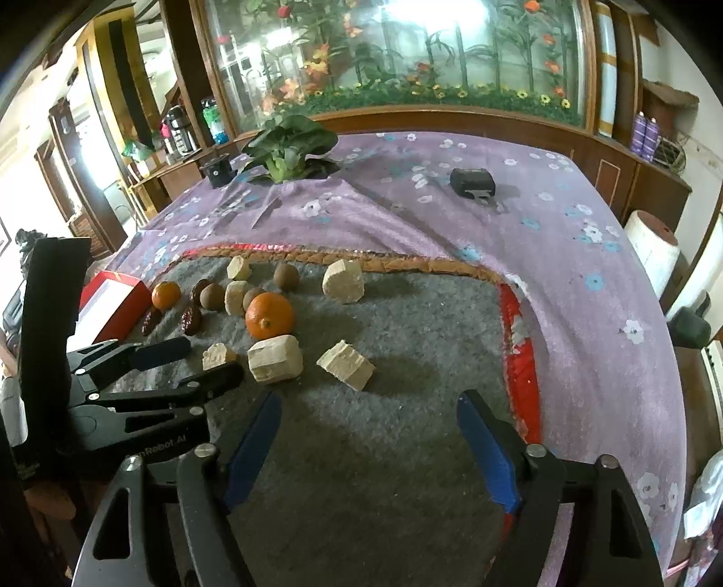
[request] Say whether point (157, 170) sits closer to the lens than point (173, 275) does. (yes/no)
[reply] no
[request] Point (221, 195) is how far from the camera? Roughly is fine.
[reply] roughly 447 mm
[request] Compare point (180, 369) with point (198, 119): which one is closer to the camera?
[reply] point (180, 369)
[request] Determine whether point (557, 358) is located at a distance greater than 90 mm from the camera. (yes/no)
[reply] yes
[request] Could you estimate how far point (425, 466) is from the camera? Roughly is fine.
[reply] roughly 126 mm
